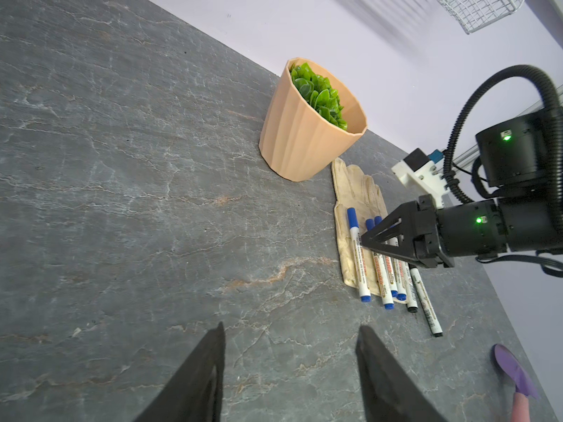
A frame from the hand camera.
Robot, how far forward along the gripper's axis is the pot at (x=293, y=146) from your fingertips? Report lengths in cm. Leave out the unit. 25.6
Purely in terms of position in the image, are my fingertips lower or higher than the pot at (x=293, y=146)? lower
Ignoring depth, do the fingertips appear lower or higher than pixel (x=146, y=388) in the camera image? higher
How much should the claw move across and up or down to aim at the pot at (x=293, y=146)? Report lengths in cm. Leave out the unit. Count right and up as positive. +1.6, +1.4
